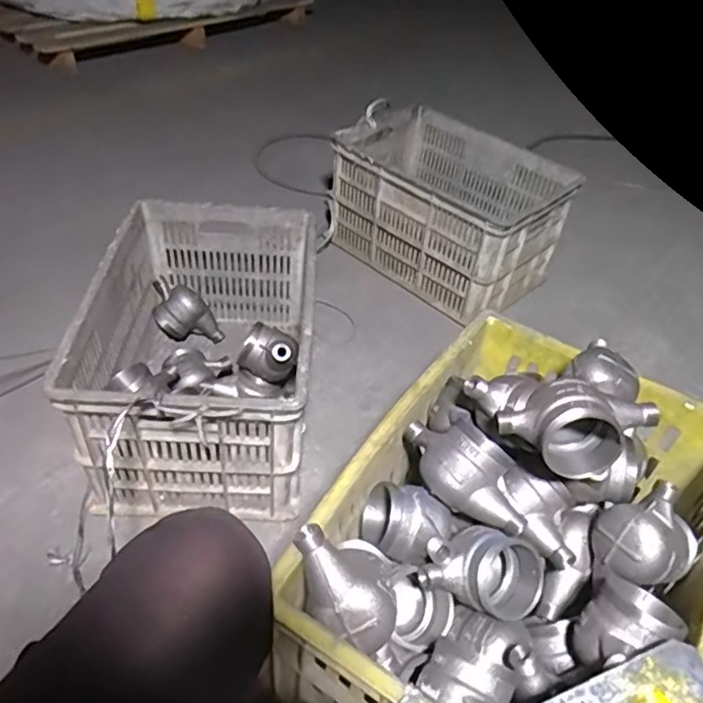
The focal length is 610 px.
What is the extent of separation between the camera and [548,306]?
1395 millimetres

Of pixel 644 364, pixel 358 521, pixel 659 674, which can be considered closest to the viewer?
pixel 659 674

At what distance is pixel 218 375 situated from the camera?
3.438 ft

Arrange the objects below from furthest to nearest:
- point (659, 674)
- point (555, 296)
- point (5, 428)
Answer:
point (555, 296) > point (5, 428) > point (659, 674)

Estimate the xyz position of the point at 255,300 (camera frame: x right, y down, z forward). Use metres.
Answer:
(-0.191, -0.101, 1.206)

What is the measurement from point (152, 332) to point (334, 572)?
0.756 metres

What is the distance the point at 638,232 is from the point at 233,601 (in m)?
1.519

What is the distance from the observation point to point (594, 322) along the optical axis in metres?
1.365

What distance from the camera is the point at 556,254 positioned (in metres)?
1.465

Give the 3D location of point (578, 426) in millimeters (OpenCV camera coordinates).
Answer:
(240, 79, 640)

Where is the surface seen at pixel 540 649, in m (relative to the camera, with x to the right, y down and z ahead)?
(0.196, 0.309, 0.628)

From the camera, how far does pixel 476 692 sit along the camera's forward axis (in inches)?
20.19

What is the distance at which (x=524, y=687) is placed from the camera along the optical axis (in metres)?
0.540

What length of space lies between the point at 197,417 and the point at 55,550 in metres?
0.328

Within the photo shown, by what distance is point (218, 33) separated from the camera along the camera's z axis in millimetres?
2130

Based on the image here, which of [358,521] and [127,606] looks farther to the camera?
[358,521]

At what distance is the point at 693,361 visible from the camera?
1276mm

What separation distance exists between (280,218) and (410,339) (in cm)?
38.5

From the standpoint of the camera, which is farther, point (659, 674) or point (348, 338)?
point (348, 338)

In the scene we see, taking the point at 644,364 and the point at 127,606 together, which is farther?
the point at 644,364

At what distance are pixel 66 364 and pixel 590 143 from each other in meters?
1.588

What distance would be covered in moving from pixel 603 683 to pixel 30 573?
0.729 meters

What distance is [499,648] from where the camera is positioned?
59.5cm
